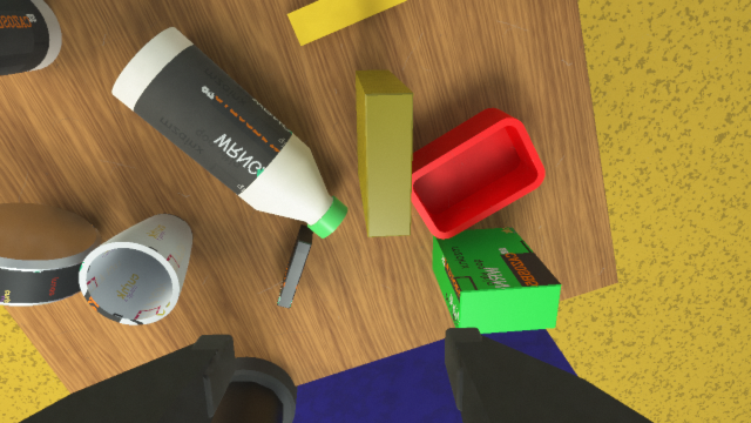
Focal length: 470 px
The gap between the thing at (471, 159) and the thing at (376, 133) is 8 millimeters.
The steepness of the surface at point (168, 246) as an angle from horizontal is 83 degrees.
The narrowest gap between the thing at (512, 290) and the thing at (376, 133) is 64 millimeters.
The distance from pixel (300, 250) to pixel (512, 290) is 154 millimeters.
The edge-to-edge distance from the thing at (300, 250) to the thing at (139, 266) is 71 millimeters.
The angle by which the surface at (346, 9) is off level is 0 degrees.
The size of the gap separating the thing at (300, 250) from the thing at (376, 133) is 58 millimeters.
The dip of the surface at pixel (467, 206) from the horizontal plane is 90 degrees.
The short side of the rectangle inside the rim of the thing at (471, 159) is 48 millimeters.
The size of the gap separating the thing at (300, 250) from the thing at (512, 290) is 98 millimeters.
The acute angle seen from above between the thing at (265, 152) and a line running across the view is 45 degrees.
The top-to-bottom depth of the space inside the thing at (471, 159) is 35 millimeters.
